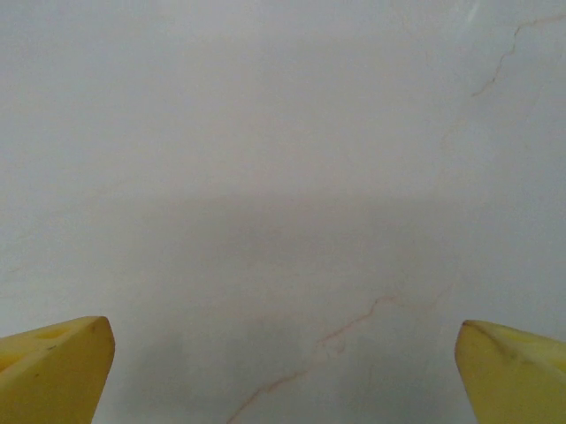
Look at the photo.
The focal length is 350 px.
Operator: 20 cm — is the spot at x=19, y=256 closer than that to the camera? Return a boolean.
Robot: true
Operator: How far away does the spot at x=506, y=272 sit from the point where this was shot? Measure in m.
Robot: 0.15
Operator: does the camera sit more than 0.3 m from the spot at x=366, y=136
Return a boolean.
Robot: false
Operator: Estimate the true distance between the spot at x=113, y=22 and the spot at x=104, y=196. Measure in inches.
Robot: 4
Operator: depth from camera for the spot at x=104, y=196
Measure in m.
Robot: 0.15
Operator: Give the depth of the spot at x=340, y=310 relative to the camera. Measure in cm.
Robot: 14
